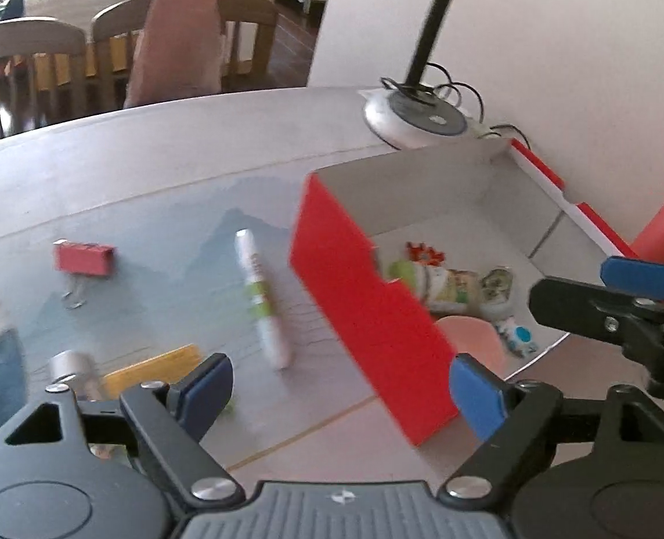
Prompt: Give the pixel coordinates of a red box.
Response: (376, 311)

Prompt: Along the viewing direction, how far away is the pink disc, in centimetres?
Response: Maybe 35.1 centimetres.

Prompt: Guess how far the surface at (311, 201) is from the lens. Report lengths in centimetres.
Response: 32.8 centimetres.

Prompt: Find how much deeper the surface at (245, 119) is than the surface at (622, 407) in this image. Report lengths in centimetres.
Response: Roughly 45.4 centimetres.

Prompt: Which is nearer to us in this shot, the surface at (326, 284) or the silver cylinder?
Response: The silver cylinder, I think.

